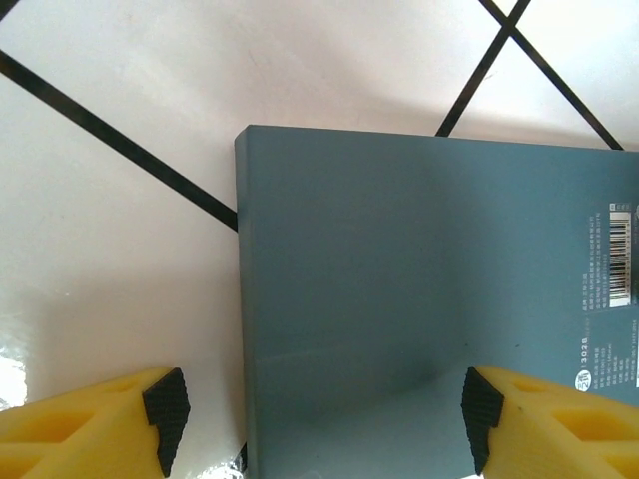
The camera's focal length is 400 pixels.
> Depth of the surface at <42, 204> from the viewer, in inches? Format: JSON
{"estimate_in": 3.3}
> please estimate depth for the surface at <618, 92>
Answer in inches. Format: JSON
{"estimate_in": 5.5}
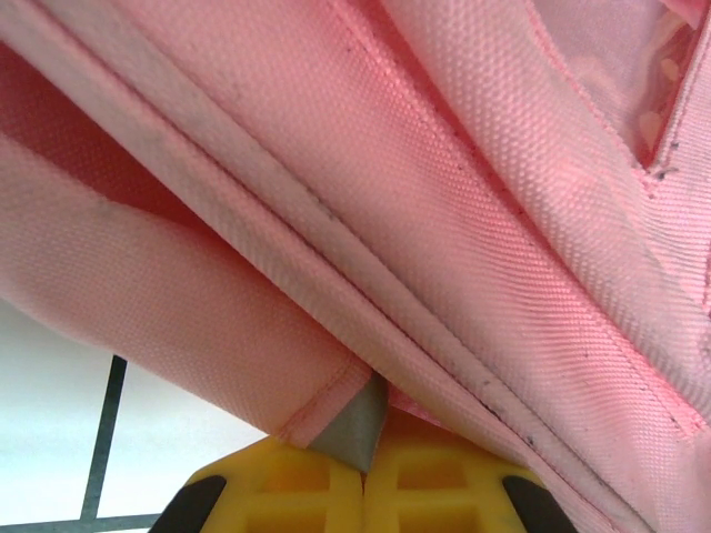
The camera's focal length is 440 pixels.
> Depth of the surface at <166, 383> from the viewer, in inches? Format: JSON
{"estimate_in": 5.1}
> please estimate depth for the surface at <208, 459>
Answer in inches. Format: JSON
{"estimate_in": 5.3}
